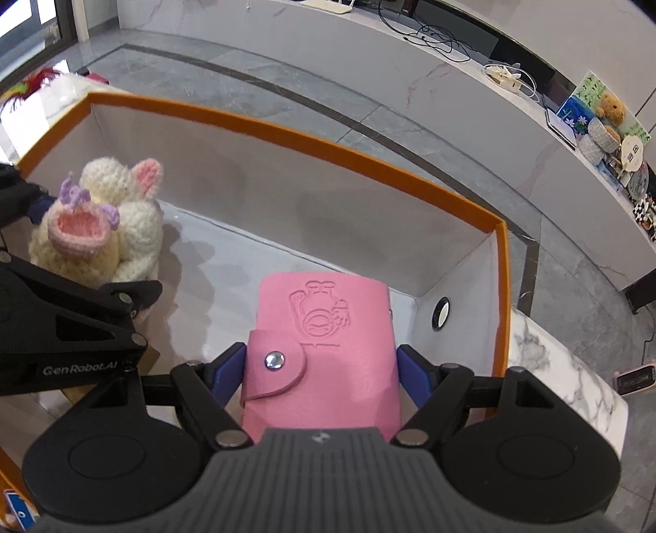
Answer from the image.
the point at (304, 363) depth: 11.9 centimeters.
3D dist the point at (196, 331) to the point at (381, 210): 14.7 centimeters.
camera depth of the point at (458, 45): 89.5 centimeters.
depth order the point at (196, 331) vs the point at (381, 210) - farther: The point at (196, 331).
farther target (the point at (236, 281), the point at (422, 445)): The point at (236, 281).
